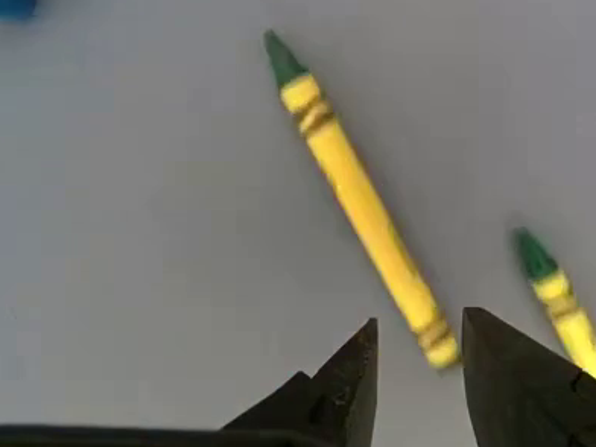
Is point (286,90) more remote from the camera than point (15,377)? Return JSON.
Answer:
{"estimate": false}
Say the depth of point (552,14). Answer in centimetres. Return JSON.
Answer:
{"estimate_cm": 11.0}
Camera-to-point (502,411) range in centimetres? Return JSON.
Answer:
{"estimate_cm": 7.5}
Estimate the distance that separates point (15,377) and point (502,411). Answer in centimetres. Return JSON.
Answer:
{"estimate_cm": 13.1}
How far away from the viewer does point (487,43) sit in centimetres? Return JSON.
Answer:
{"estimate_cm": 11.3}
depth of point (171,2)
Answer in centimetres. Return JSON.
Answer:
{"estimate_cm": 11.8}
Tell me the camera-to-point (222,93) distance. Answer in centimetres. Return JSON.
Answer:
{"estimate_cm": 12.1}
